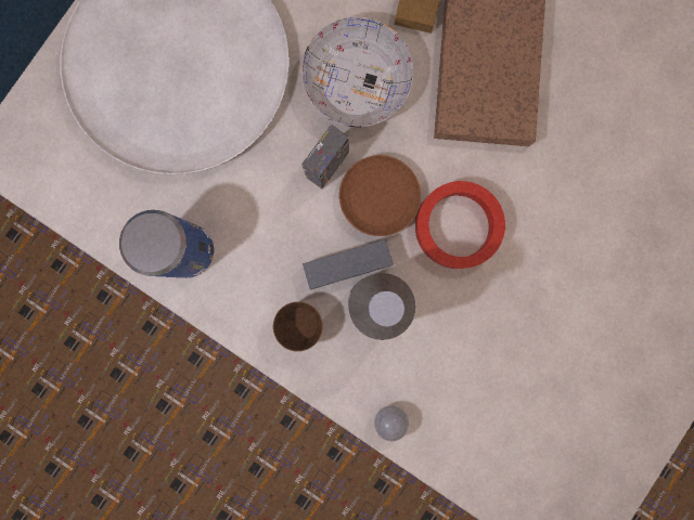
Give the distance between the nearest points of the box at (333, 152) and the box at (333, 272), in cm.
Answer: 8.2
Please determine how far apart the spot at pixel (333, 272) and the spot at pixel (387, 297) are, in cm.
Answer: 16.7
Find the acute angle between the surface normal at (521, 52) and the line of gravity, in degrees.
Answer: 0
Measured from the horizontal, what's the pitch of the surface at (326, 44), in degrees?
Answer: 48
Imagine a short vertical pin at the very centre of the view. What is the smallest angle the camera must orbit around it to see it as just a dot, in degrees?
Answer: 3
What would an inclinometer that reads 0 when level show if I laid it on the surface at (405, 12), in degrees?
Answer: 1
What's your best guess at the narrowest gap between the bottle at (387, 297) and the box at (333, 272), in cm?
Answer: 0.4
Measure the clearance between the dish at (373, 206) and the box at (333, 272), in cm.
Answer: 0.4
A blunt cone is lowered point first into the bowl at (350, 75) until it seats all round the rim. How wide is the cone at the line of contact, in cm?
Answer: 12.9
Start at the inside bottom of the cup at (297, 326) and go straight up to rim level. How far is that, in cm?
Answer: 4.0
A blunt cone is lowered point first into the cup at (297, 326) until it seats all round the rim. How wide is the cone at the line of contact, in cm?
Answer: 5.4
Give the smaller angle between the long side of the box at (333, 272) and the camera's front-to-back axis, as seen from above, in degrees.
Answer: 71
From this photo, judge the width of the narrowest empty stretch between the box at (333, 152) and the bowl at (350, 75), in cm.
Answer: 1.4
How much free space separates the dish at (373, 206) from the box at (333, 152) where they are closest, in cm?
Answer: 1.3
